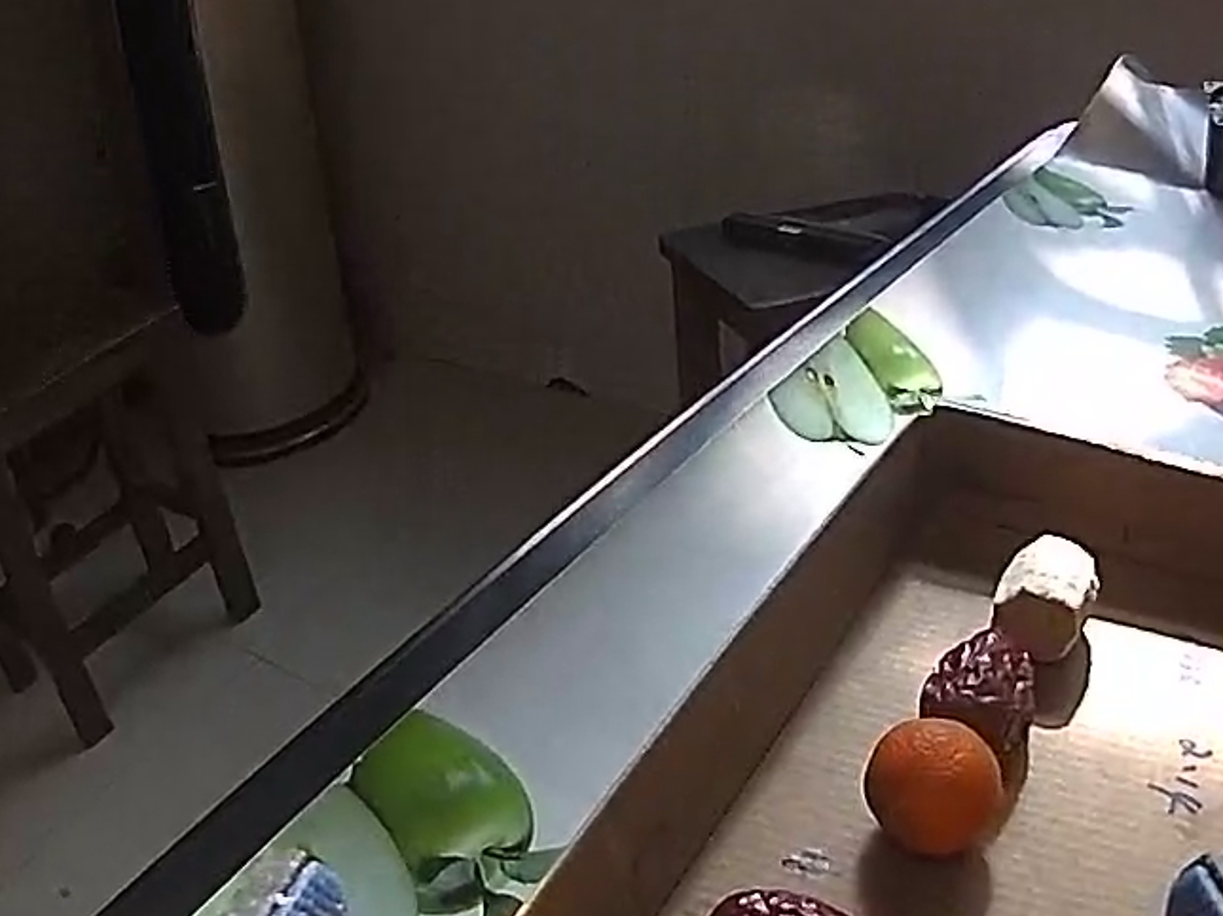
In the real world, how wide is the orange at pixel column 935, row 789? Somewhere near 3.1 centimeters.
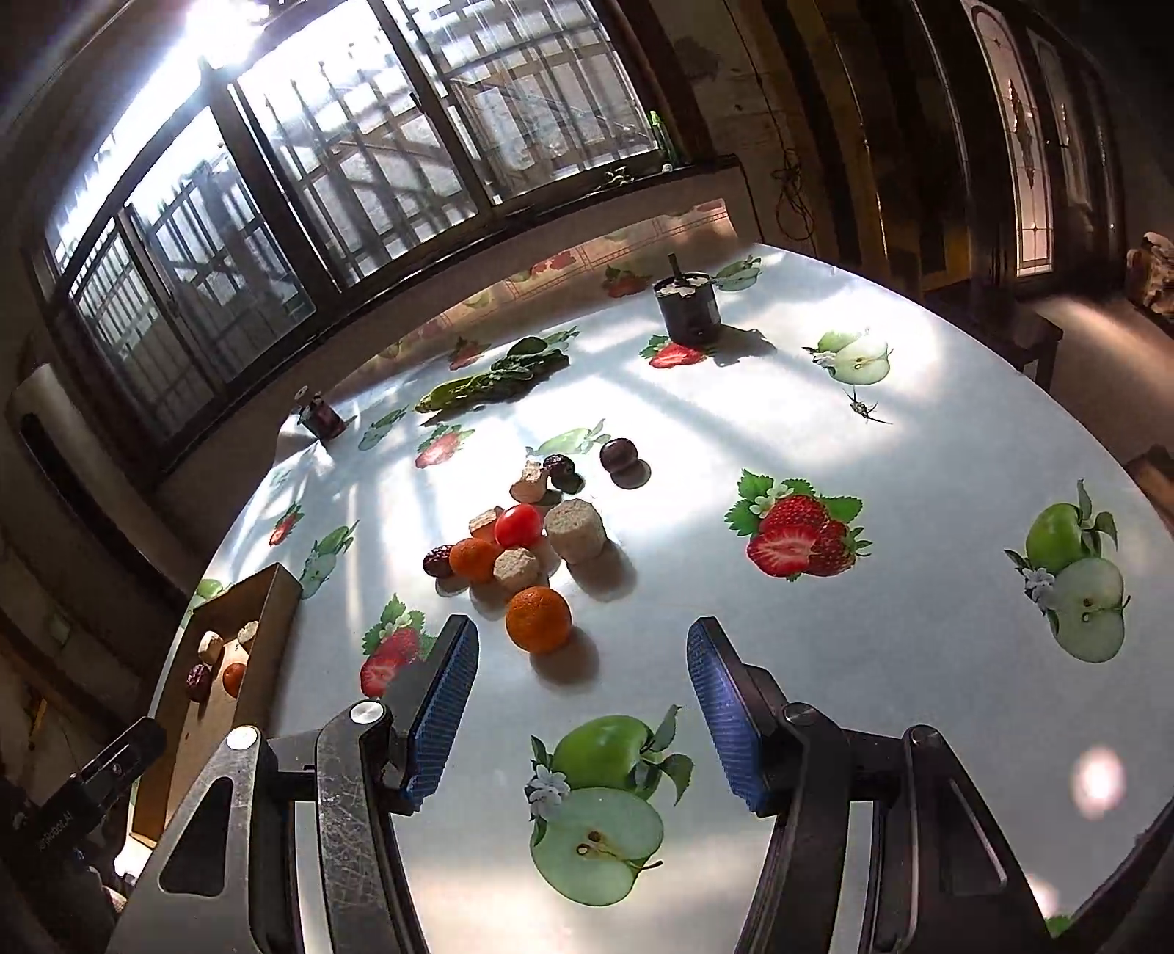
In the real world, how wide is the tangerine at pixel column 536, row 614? Somewhere near 3.5 centimeters.
